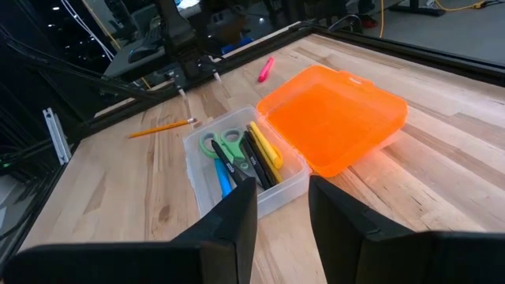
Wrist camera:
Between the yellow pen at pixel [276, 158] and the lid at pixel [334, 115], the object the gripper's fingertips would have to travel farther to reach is the lid.
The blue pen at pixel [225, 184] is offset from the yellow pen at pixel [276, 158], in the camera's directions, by 6.8 cm to the left, 3.2 cm down and 0.8 cm back.
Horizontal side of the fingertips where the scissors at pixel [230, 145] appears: left
